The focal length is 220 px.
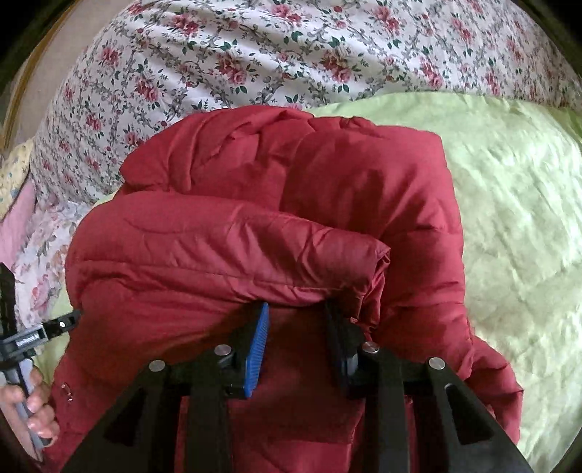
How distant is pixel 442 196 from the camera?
3.91 inches

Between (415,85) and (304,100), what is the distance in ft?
0.551

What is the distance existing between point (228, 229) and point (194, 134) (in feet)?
0.455

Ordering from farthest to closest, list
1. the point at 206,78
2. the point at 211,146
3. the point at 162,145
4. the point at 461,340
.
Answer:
the point at 206,78 → the point at 162,145 → the point at 211,146 → the point at 461,340

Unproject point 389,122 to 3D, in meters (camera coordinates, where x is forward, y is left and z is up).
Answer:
(0.221, -0.113, 0.153)

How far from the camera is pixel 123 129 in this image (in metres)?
0.261

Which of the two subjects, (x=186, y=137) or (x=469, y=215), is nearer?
(x=469, y=215)

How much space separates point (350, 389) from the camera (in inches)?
2.39

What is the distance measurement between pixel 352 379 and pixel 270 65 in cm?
33.2

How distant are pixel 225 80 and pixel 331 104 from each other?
15.4cm

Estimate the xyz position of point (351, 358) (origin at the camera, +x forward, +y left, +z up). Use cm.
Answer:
(6.8, -1.9, -3.7)

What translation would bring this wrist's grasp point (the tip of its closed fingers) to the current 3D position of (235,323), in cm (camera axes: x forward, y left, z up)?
(-2.2, 3.2, -0.2)

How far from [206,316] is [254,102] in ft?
0.962

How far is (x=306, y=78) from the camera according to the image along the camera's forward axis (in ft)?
0.777

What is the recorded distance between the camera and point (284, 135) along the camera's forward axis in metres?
0.155

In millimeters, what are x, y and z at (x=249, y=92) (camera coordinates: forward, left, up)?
(256, 65, 220)

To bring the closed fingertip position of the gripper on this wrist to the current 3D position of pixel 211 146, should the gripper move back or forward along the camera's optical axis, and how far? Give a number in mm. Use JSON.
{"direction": "forward", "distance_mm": 36}

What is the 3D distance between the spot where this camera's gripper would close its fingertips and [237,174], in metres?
0.100

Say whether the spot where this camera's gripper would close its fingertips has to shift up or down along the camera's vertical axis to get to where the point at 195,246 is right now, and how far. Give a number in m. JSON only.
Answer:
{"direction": "up", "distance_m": 0.037}

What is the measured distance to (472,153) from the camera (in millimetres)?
157

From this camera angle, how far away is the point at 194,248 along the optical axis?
0.114 meters

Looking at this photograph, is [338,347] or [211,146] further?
[211,146]

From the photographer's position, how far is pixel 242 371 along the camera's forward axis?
0.064 m

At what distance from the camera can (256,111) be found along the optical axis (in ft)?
0.583

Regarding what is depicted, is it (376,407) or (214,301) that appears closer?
(376,407)

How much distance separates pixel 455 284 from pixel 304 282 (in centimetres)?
7.3

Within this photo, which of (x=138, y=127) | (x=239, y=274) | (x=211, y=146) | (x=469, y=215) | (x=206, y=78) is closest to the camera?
(x=239, y=274)
